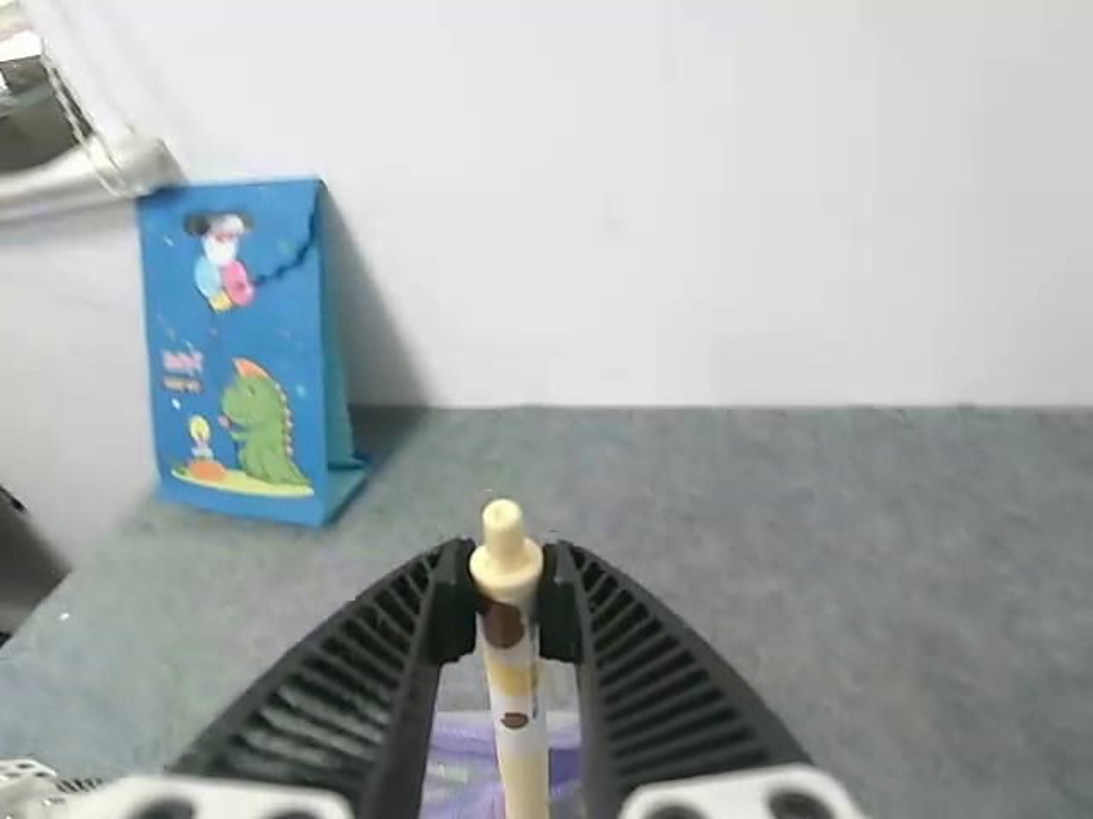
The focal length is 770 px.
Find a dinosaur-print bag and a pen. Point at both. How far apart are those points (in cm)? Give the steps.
Dinosaur-print bag: pixel (248, 352), depth ≈ 62.9 cm
Pen: pixel (504, 657), depth ≈ 12.9 cm
Offset in the image plane ≈ 26.2 cm
Depth offset = 62.9 - 12.9 = 50.0 cm
Straight-line distance = √(offset in the image plane² + depth offset²) = √(26.2² + 50.0²) = 56.4 cm
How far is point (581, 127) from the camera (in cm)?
48.4
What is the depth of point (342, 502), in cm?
63.6
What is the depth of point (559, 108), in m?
0.482
